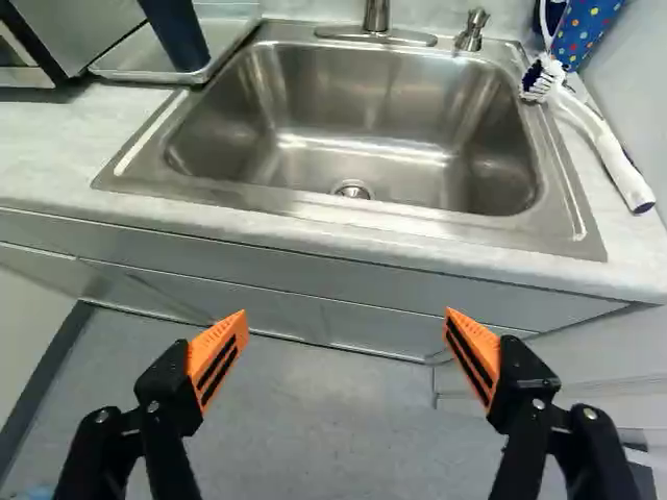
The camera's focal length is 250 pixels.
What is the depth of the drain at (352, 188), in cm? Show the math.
Real size ≈ 7.9 cm
Edge pixels: (336, 187), (370, 191)
Size in the image = √((370 − 336)² + (191 − 187)²) = 34 px
Distance = focal length × real size / size in the image = 250 × 7.9 / 34 = 58.1 cm
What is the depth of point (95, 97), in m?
0.417
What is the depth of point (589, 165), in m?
0.340
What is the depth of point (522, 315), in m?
0.365
